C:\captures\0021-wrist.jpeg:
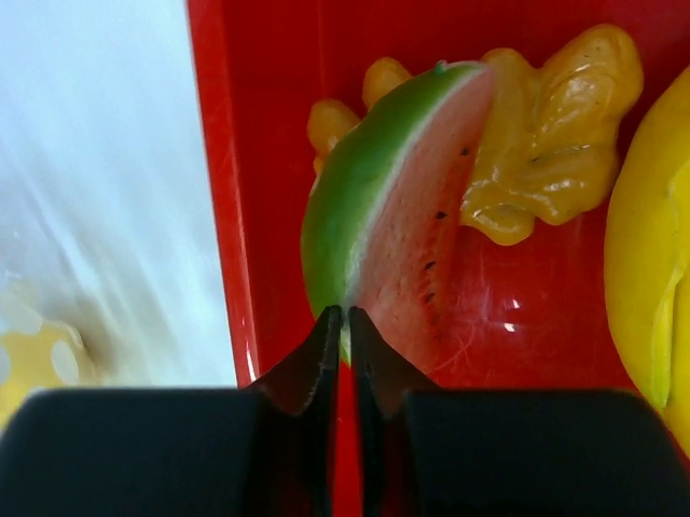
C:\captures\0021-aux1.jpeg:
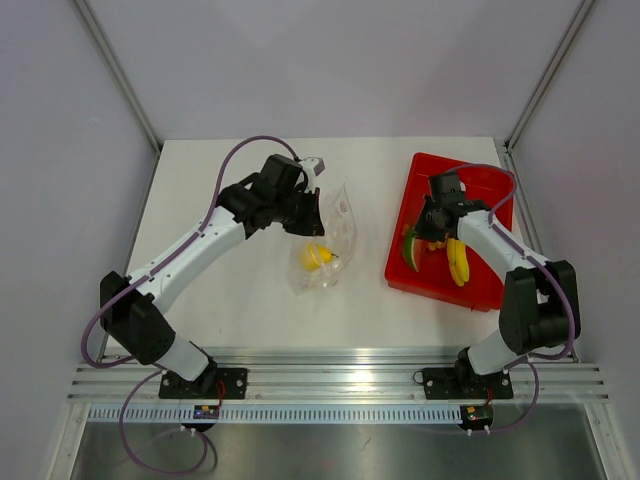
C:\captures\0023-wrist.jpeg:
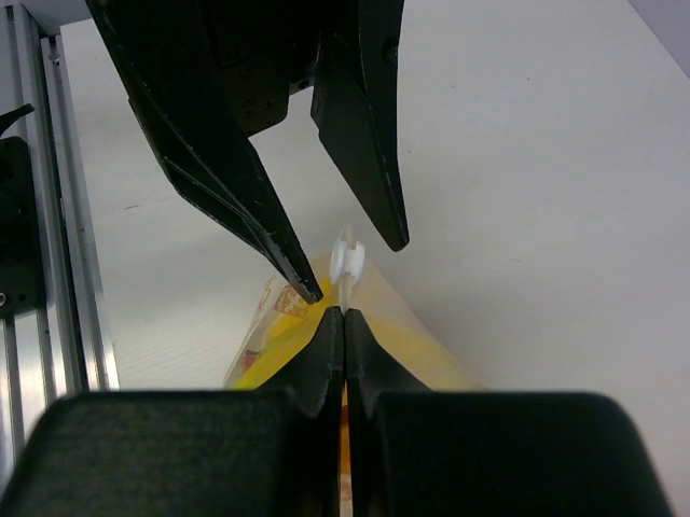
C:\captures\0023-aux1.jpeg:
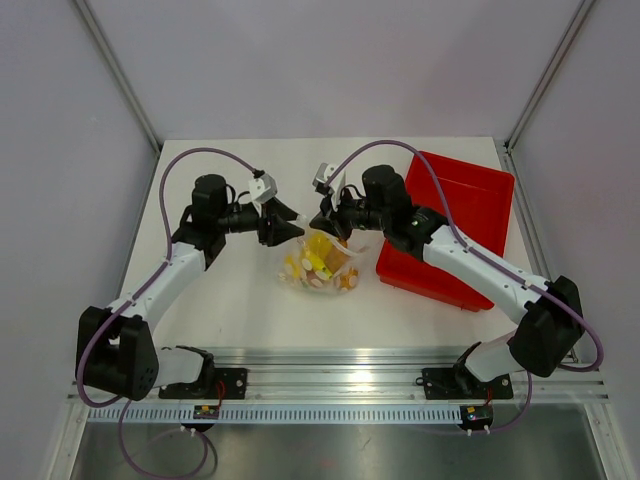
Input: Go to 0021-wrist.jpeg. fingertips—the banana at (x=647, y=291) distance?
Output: Roughly 96 mm.
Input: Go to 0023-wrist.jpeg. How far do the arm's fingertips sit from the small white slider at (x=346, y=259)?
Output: Roughly 22 mm.
